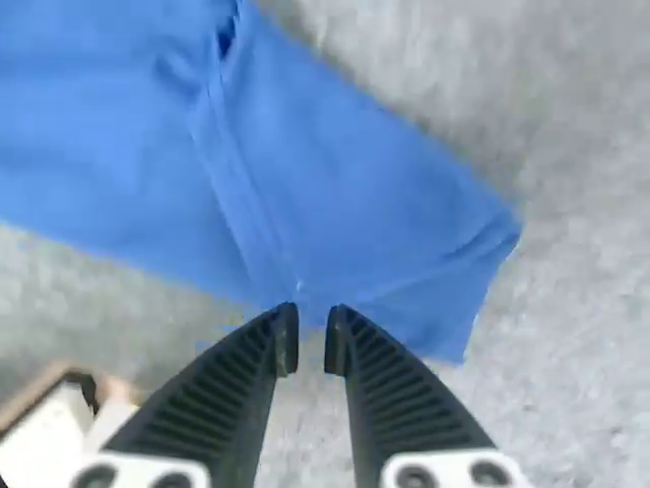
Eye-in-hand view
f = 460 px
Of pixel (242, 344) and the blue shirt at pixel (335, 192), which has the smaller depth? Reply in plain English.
For pixel (242, 344) versus the blue shirt at pixel (335, 192), closer to the camera is pixel (242, 344).
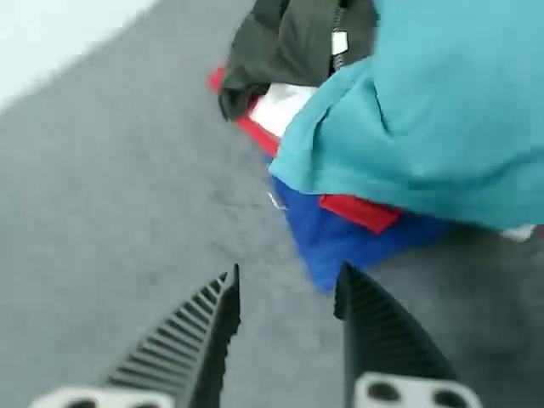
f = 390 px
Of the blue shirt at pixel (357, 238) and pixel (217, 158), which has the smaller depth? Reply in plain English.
For the blue shirt at pixel (357, 238) versus pixel (217, 158), closer to the camera is the blue shirt at pixel (357, 238).
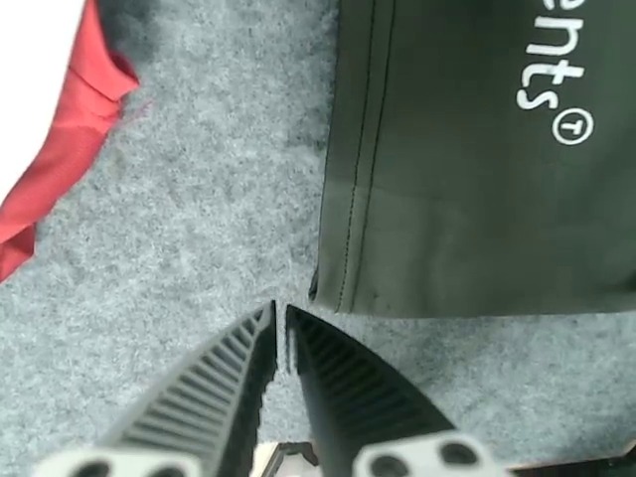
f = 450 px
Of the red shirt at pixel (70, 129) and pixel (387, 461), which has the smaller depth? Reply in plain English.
For the red shirt at pixel (70, 129) versus pixel (387, 461), closer to the camera is pixel (387, 461).
